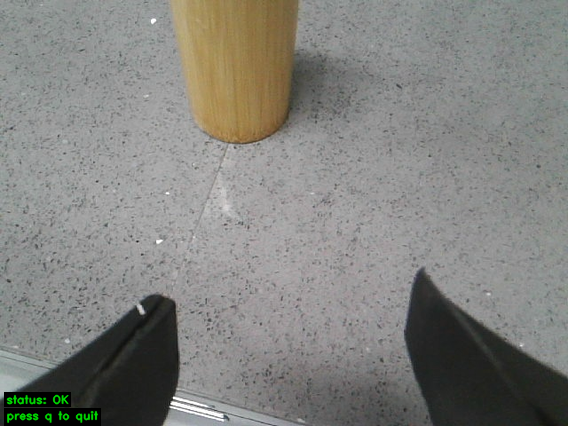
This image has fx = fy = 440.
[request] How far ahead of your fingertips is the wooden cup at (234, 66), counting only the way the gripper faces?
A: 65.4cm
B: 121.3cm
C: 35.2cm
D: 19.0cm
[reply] D
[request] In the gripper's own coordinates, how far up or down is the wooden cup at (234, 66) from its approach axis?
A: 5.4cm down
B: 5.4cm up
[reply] B
